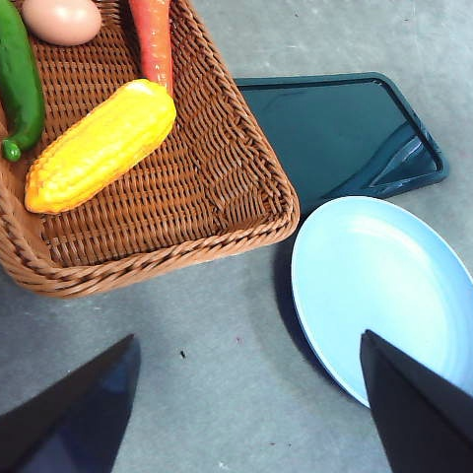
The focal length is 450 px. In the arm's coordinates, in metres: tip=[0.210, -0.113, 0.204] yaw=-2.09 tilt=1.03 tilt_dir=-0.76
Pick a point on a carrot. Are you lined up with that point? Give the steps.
Carrot: pixel (154, 40)
Going straight down, the gripper lands at: (141, 462)
Offset right in the image ≈ -0.043 m, after correcting for the viewing angle (in raw pixels, the point is right of the landing spot)
Offset up in the image ≈ 0.301 m
Image right, in the arm's axes = (cos(yaw), sin(yaw)) = (cos(-2.09), sin(-2.09)) = (-0.496, -0.868)
Image up, in the arm's axes = (-sin(yaw), cos(yaw)) = (0.868, -0.496)
Move = offset right * image right + offset up * image up = -0.043 * (-0.496, -0.868) + 0.301 * (0.868, -0.496) = (0.283, -0.112) m
Target = tip + move = (0.210, -0.113) + (0.283, -0.112) = (0.493, -0.225) m
Length of the move = sqrt(0.283^2 + (-0.112)^2) = 0.304 m
Lined up (within 0.02 m)? 0.304 >= 0.02, so no
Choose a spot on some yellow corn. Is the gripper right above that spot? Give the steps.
Yellow corn: pixel (101, 145)
Going straight down, the gripper lands at: (141, 462)
Offset right in the image ≈ -0.062 m
Offset up in the image ≈ 0.174 m
Image right, in the arm's axes = (cos(yaw), sin(yaw)) = (cos(-2.09), sin(-2.09)) = (-0.496, -0.868)
Image up, in the arm's axes = (-sin(yaw), cos(yaw)) = (0.868, -0.496)
Move = offset right * image right + offset up * image up = -0.062 * (-0.496, -0.868) + 0.174 * (0.868, -0.496) = (0.182, -0.032) m
Target = tip + move = (0.210, -0.113) + (0.182, -0.032) = (0.392, -0.145) m
Length of the move = sqrt(0.182^2 + (-0.032)^2) = 0.185 m
Lined up (within 0.02 m)? 0.185 >= 0.02, so no
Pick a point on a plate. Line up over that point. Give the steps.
Plate: pixel (392, 286)
Going straight down, the gripper lands at: (141, 462)
Offset right in the image ≈ 0.210 m
Offset up in the image ≈ 0.158 m
Image right, in the arm's axes = (cos(yaw), sin(yaw)) = (cos(-2.09), sin(-2.09)) = (-0.496, -0.868)
Image up, in the arm's axes = (-sin(yaw), cos(yaw)) = (0.868, -0.496)
Move = offset right * image right + offset up * image up = 0.210 * (-0.496, -0.868) + 0.158 * (0.868, -0.496) = (0.033, -0.261) m
Target = tip + move = (0.210, -0.113) + (0.033, -0.261) = (0.243, -0.374) m
Length of the move = sqrt(0.033^2 + (-0.261)^2) = 0.263 m
Lined up to begin with (within 0.02 m)? 0.263 >= 0.02, so no
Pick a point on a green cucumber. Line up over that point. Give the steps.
Green cucumber: pixel (13, 69)
Going straight down, the gripper lands at: (141, 462)
Offset right in the image ≈ -0.131 m
Offset up in the image ≈ 0.234 m
Image right, in the arm's axes = (cos(yaw), sin(yaw)) = (cos(-2.09), sin(-2.09)) = (-0.496, -0.868)
Image up, in the arm's axes = (-sin(yaw), cos(yaw)) = (0.868, -0.496)
Move = offset right * image right + offset up * image up = -0.131 * (-0.496, -0.868) + 0.234 * (0.868, -0.496) = (0.268, -0.002) m
Target = tip + move = (0.210, -0.113) + (0.268, -0.002) = (0.478, -0.115) m
Length of the move = sqrt(0.268^2 + (-0.002)^2) = 0.268 m
Lined up to begin with (within 0.02 m)? 0.268 >= 0.02, so no
